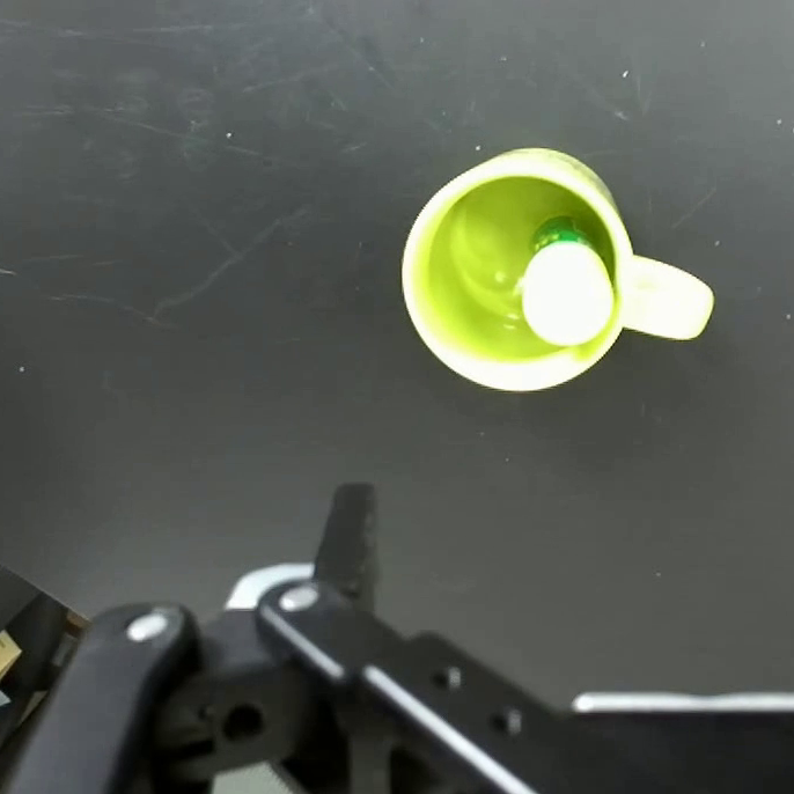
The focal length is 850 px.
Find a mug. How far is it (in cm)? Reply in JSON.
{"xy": [465, 258], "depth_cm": 40.7}
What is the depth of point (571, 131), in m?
0.386
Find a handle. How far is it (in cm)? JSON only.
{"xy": [666, 296], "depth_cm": 33.2}
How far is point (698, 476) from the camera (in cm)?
44.0
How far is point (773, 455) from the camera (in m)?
0.430
